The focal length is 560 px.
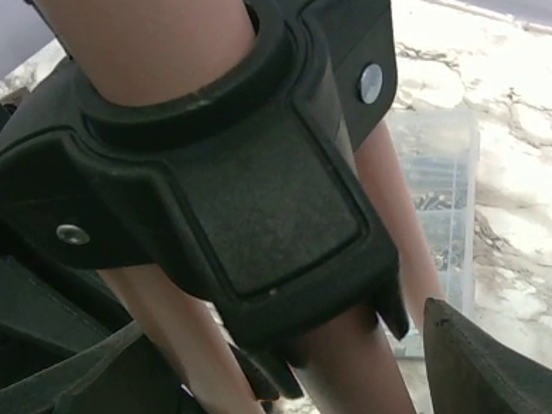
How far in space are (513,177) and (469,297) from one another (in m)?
0.13

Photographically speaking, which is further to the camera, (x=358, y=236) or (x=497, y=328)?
(x=497, y=328)

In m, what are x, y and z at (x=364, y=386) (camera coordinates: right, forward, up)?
(0.014, 0.087, -0.029)

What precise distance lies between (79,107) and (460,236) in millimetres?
331

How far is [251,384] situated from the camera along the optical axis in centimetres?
15.4

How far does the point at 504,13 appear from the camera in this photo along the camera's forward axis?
22.13 inches

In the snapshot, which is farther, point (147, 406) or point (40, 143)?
point (147, 406)

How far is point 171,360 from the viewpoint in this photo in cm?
12.4

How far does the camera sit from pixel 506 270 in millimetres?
384

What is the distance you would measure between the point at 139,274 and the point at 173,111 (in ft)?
0.13

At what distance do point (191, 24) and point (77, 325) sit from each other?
106mm

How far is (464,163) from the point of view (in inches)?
16.69

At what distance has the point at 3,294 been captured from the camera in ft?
0.50

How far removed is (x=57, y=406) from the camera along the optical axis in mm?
83

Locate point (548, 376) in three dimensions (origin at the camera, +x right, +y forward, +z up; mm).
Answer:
(45, 86, -28)

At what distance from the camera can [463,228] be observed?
0.37 m

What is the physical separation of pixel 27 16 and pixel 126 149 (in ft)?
2.96

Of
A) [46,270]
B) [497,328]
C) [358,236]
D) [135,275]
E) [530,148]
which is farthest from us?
[530,148]

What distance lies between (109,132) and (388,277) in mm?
42

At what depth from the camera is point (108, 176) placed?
76mm

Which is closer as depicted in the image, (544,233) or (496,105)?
(544,233)

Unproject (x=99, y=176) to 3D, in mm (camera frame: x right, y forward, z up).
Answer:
(-23, 77, 4)

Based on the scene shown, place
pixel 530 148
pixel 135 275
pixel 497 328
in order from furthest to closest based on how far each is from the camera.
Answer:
pixel 530 148 > pixel 497 328 > pixel 135 275
